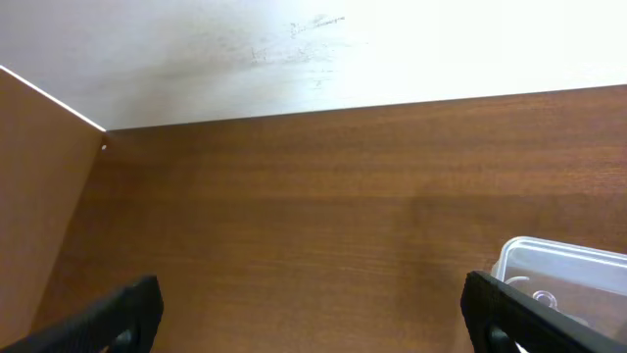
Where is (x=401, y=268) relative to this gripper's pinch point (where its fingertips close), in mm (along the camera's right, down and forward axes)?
(109, 80, 303)

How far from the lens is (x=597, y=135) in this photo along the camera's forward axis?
39.4 centimetres

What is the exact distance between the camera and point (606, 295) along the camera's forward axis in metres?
0.330

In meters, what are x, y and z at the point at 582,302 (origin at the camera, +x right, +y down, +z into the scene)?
(0.283, 0.132, 0.333)

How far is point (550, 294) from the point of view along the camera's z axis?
1.116 feet

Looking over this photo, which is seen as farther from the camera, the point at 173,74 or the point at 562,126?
the point at 173,74

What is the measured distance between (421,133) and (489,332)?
1.340 feet

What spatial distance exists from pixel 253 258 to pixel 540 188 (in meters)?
0.389

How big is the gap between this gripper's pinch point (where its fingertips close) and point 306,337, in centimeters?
34.7

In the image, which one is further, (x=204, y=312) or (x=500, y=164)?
(x=204, y=312)

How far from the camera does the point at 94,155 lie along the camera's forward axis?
64.3cm

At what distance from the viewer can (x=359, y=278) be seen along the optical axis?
409 millimetres

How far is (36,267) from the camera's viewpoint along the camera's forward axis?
543 mm

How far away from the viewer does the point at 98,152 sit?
65.0 cm

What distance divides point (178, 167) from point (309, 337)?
36.8 cm

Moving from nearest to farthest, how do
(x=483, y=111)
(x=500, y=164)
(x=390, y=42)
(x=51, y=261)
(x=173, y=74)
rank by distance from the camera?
(x=390, y=42) < (x=500, y=164) < (x=483, y=111) < (x=173, y=74) < (x=51, y=261)

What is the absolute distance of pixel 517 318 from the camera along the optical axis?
0.071 meters

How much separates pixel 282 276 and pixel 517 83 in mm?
414

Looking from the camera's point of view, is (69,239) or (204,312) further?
(69,239)

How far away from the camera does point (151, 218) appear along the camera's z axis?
54.5 cm

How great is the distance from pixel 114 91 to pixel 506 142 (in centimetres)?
61.4

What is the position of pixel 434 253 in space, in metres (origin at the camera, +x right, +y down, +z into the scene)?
(0.149, 0.095, 0.395)

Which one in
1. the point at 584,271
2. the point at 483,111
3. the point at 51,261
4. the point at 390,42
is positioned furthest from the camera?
the point at 51,261

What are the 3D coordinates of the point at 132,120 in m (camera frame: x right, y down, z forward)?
(-0.358, -0.112, 0.622)

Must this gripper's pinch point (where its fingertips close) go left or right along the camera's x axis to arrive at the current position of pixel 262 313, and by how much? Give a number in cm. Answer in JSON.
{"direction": "left", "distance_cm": 7.0}

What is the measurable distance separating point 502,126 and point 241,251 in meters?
0.409

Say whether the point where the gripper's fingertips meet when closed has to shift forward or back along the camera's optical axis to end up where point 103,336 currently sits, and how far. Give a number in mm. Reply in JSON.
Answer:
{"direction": "back", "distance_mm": 25}
